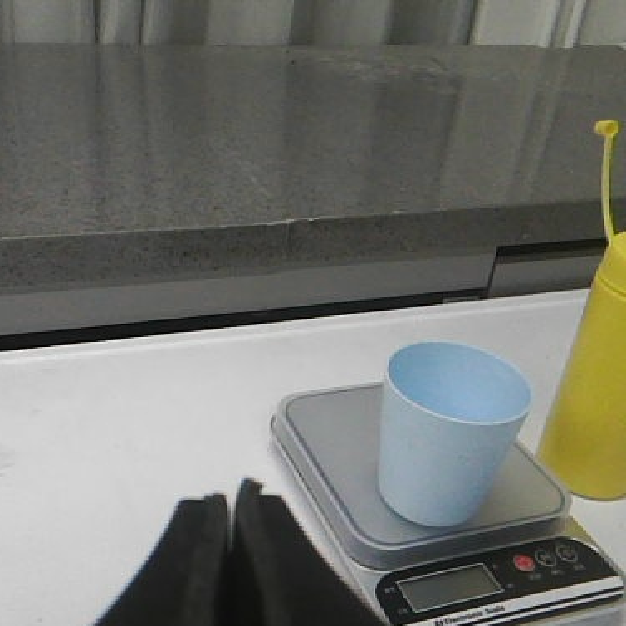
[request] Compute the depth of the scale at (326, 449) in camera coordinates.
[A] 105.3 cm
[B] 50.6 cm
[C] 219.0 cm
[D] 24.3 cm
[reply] [B] 50.6 cm
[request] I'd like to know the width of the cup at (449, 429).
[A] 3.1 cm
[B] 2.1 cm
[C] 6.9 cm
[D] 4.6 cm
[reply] [C] 6.9 cm
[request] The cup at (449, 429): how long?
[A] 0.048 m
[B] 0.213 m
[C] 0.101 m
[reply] [C] 0.101 m
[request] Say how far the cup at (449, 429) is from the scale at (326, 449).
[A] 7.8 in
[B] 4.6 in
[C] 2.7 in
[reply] [B] 4.6 in
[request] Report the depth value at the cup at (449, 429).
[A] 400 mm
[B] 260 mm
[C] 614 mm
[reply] [A] 400 mm
